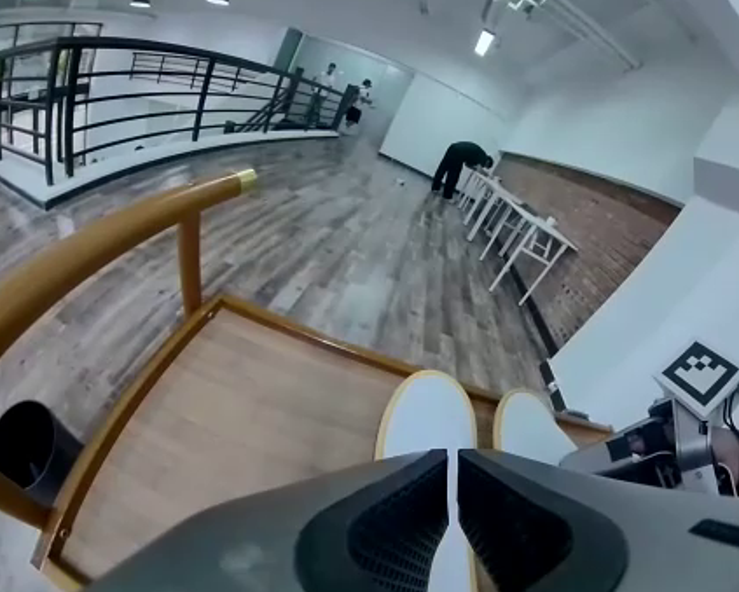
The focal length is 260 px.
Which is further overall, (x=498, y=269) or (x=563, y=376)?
(x=498, y=269)

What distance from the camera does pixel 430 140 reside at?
4919mm

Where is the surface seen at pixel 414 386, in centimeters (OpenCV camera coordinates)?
(4.7, 10.0, 27.9)

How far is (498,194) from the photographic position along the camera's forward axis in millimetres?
2778

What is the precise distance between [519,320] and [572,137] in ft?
7.726

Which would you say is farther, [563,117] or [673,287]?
[563,117]

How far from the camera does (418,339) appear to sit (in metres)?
1.404

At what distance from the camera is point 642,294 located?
2.993ft

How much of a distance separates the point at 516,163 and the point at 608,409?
4.584 meters

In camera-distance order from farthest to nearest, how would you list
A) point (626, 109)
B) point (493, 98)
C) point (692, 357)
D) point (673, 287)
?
point (493, 98)
point (626, 109)
point (673, 287)
point (692, 357)

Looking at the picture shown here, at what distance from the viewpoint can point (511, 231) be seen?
3.284 metres

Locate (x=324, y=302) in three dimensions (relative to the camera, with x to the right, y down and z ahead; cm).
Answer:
(-23.6, 3.5, 141.5)

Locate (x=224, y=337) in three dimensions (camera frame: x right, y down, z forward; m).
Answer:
(-0.154, 0.041, 0.277)

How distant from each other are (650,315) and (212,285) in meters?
2.149

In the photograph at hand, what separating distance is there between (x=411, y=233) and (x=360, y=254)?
92.1cm

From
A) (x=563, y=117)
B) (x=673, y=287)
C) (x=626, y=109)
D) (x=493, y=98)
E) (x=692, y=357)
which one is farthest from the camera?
(x=493, y=98)

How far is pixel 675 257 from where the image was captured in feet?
2.474

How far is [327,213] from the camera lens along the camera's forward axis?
2.331 m

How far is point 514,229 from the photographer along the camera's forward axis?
9.991 feet

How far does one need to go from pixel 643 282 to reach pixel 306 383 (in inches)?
64.19

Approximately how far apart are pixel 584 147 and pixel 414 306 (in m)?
2.472

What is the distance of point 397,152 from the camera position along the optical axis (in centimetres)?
520.8

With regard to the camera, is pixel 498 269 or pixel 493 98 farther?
pixel 493 98
